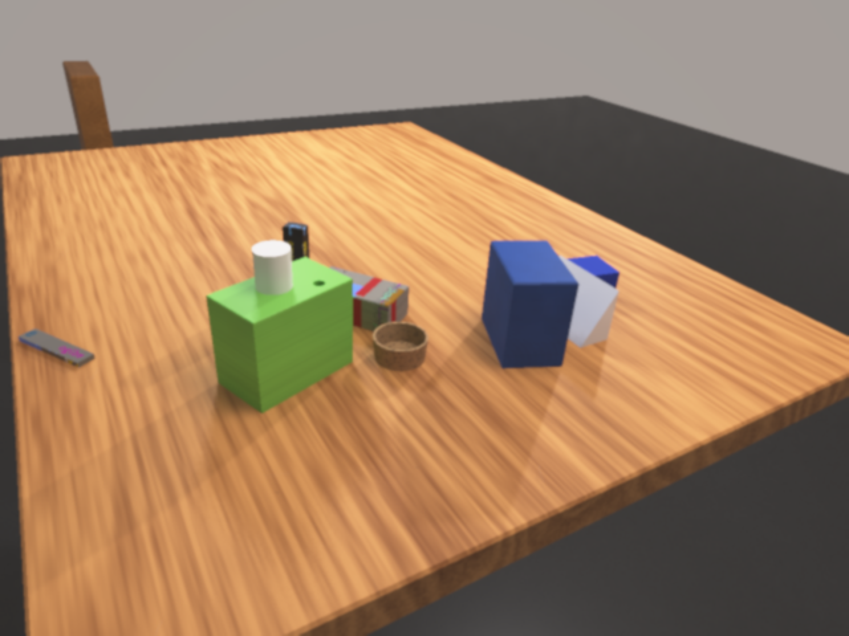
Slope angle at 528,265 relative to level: 0°
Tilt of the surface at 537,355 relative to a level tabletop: 90°
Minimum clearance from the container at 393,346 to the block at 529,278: 0.055 m
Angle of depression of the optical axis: 31°
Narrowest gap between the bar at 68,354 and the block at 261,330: 0.098 m
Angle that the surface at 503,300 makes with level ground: 90°
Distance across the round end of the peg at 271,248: 0.025 m
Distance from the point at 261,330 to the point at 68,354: 0.173 m
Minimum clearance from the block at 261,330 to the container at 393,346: 0.016 m
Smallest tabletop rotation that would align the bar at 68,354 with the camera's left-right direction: 28°
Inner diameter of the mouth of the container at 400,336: 0.038 m
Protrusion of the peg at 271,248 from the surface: 0.028 m
